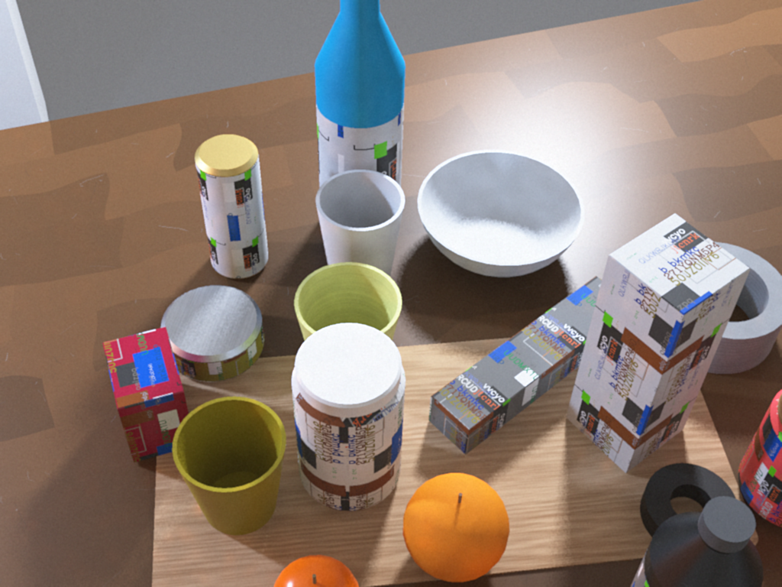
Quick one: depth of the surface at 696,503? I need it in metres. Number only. 0.798
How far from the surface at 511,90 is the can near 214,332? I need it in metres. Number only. 0.478
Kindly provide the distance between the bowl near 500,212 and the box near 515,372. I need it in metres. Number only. 0.223
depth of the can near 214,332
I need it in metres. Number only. 0.855
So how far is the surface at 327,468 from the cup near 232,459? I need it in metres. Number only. 0.093
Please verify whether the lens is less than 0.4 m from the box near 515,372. No
